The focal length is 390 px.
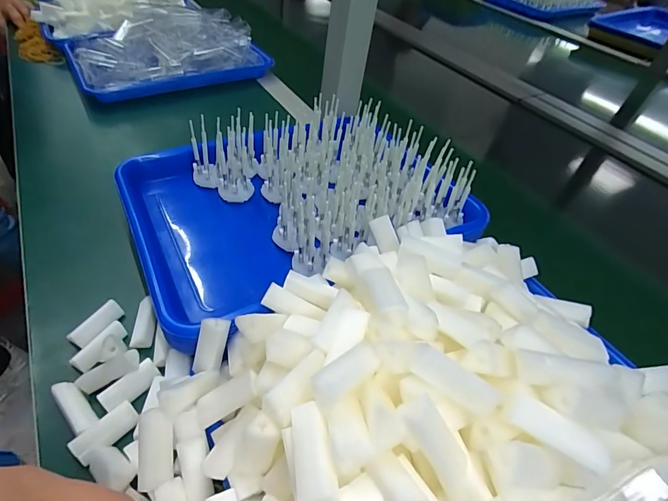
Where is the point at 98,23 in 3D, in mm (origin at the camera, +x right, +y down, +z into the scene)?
(-473, -455, 743)

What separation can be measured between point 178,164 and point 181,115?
8.87 inches

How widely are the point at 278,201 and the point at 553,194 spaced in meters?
1.273

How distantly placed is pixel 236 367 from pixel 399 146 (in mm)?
303

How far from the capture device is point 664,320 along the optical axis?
1.215 meters

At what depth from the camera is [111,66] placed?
2.051ft

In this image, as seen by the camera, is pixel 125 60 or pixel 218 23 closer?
pixel 125 60

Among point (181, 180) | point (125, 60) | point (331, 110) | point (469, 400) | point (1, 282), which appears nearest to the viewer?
point (469, 400)

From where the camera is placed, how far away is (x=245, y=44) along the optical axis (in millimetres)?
737

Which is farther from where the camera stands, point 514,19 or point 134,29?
point 514,19

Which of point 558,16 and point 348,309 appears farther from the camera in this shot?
point 558,16

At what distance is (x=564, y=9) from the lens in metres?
1.343

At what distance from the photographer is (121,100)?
2.043 feet

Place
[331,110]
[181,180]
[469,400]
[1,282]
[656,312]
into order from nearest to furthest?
[469,400]
[181,180]
[331,110]
[1,282]
[656,312]

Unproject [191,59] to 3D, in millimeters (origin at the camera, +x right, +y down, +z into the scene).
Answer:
(-260, -345, 687)

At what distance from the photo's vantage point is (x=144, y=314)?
33.7cm

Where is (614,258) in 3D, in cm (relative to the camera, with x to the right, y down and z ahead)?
(84.3, 2.5, 129.4)

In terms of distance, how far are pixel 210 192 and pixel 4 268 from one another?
1.006m

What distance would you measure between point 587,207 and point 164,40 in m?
1.294

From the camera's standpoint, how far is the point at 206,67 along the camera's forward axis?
2.313 feet

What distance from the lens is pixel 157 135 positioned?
0.591 metres

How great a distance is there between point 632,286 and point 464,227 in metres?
1.165

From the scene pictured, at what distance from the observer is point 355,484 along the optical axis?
200mm
